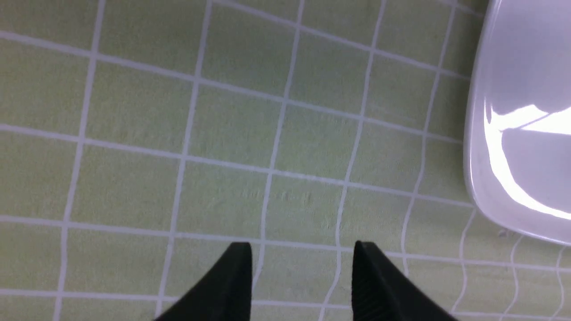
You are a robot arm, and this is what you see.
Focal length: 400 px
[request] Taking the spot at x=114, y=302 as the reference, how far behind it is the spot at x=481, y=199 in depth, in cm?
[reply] approx. 5 centimetres
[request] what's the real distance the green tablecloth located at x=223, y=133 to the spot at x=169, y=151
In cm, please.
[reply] approx. 3 centimetres
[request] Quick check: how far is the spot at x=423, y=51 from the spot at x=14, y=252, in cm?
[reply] approx. 25 centimetres
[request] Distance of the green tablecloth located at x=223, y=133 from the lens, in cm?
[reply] approx. 22 centimetres
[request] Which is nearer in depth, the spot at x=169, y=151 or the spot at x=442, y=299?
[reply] the spot at x=169, y=151
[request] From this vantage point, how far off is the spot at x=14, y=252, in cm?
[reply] approx. 19 centimetres
